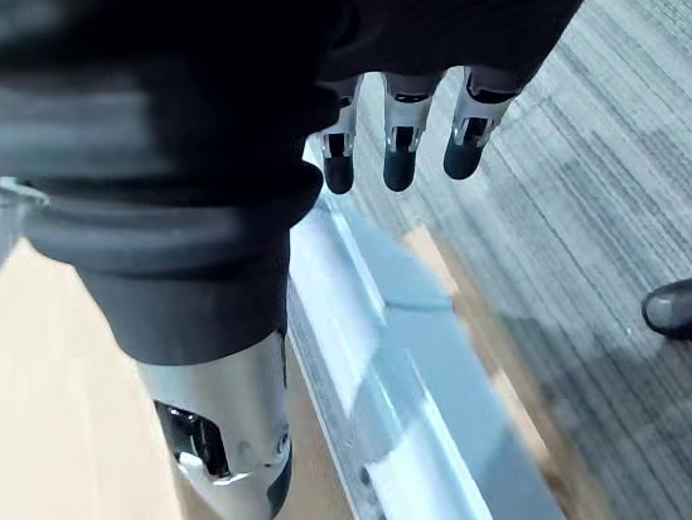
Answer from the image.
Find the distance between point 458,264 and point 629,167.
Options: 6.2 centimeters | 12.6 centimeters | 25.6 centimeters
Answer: 25.6 centimeters
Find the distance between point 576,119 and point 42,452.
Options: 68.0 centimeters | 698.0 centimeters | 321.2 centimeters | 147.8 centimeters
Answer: 68.0 centimeters
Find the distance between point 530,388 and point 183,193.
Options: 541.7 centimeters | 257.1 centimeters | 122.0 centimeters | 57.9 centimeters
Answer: 57.9 centimeters
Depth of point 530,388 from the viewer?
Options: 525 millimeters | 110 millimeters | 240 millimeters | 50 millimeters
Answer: 525 millimeters
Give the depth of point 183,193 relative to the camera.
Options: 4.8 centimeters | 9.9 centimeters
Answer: 4.8 centimeters
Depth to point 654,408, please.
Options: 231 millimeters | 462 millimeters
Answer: 462 millimeters
